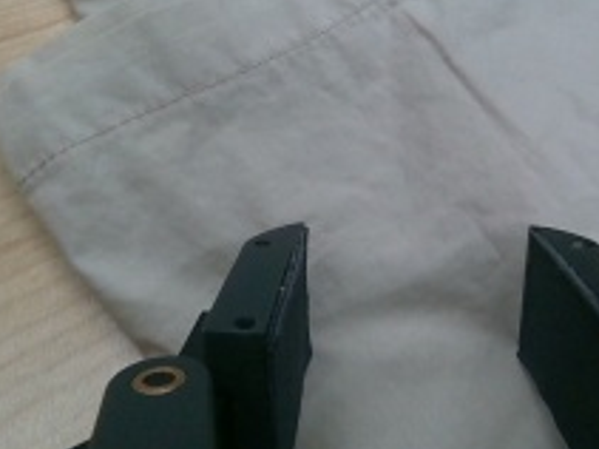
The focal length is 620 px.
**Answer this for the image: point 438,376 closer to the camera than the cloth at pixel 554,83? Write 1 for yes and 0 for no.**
1

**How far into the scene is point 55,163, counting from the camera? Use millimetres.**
Maybe 105 mm.

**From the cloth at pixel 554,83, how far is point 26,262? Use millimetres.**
116 mm

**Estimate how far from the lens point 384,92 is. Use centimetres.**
Around 12.4 cm.

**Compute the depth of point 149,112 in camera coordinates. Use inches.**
4.5 in, roughly.

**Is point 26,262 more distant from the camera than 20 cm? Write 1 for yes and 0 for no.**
0

